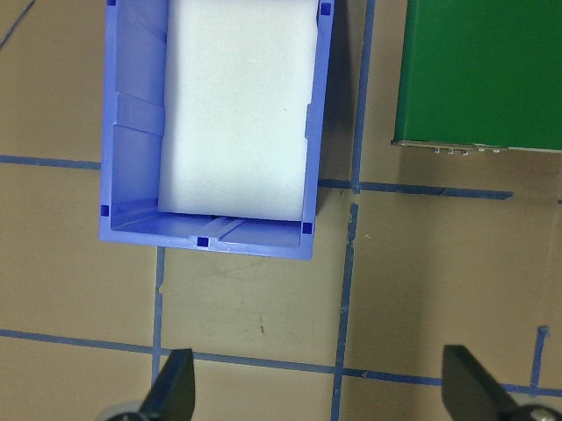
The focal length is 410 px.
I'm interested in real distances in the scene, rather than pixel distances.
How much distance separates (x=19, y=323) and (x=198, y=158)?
0.35 metres

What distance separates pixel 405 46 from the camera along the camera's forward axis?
0.42 m

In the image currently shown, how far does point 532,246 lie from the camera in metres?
0.48

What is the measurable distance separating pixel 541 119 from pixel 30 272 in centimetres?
64.2

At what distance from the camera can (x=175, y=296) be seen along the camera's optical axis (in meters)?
0.53

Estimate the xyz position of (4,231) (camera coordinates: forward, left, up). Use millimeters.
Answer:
(548, 378, -29)

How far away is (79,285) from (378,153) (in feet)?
1.41

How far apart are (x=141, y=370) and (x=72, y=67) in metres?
0.41

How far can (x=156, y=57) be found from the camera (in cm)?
44.8

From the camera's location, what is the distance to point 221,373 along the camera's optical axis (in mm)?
538

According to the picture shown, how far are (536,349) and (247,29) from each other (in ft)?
1.69

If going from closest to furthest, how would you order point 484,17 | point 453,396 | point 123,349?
point 453,396 < point 484,17 < point 123,349

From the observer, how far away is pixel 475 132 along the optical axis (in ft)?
1.34

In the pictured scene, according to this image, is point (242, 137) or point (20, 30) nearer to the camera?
point (242, 137)

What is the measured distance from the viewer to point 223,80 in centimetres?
46.6

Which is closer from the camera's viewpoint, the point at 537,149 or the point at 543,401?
the point at 537,149

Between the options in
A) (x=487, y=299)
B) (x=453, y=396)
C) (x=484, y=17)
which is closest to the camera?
(x=453, y=396)

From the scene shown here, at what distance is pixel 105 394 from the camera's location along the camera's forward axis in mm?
559

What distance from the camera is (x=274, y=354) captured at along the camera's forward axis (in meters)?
0.53

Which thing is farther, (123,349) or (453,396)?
(123,349)

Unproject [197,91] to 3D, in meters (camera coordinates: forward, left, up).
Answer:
(0.469, 0.101, 0.138)

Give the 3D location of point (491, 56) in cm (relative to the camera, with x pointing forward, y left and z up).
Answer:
(40.0, -20.4, 15.3)

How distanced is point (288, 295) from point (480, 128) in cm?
29.2
